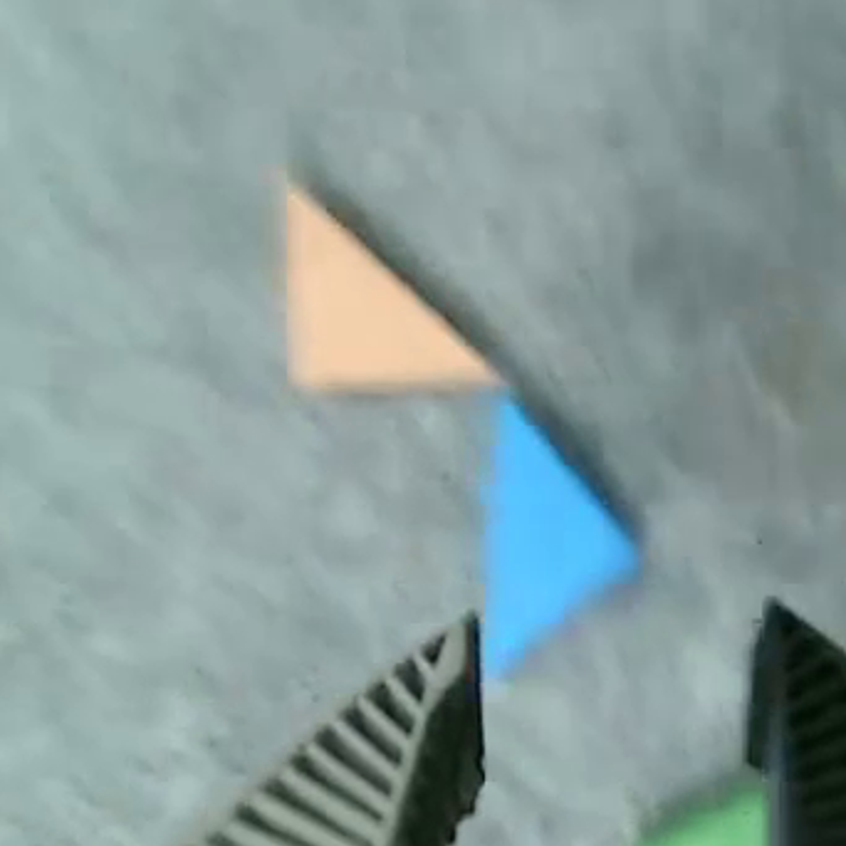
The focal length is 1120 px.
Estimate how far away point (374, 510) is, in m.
0.190
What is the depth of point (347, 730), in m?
0.107
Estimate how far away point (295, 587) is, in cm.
19.3
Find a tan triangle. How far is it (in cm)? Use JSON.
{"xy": [364, 332], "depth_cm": 18.5}
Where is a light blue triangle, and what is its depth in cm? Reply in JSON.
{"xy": [557, 547], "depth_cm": 17.6}
